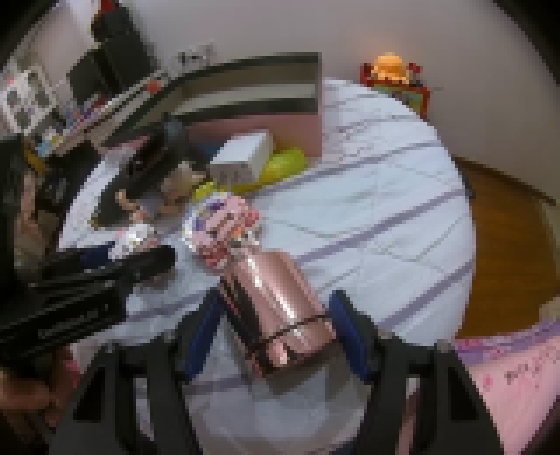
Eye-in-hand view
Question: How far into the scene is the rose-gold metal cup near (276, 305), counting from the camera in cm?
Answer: approximately 8.5 cm

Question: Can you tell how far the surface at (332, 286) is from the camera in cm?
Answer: approximately 12.4 cm

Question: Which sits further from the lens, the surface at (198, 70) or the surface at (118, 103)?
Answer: the surface at (118, 103)

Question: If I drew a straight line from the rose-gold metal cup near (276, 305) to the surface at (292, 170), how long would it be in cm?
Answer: approximately 12.6 cm

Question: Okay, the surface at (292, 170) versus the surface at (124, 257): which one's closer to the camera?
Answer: the surface at (124, 257)

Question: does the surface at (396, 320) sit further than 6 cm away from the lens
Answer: yes

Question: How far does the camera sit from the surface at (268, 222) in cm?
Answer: approximately 15.6 cm

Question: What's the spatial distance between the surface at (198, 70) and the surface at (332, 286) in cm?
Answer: approximately 43.8 cm

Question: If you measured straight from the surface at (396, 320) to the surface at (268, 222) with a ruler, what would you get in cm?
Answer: approximately 10.8 cm

